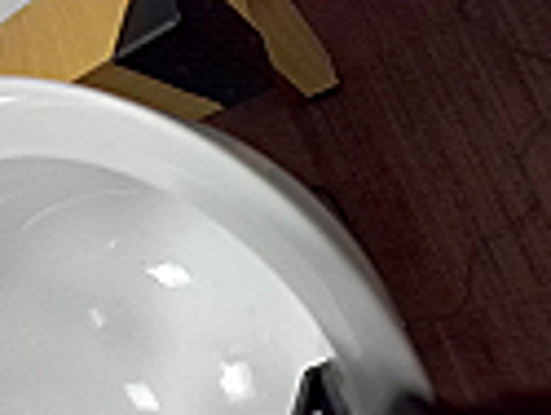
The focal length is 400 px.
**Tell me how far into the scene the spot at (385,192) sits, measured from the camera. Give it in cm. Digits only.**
91.1

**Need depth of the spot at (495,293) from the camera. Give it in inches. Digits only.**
33.0

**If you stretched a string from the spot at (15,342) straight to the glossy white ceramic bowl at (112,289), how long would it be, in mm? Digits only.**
47

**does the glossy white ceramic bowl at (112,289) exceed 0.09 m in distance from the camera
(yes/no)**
yes

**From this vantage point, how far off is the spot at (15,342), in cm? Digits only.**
19.3

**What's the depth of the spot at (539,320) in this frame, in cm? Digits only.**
80.8

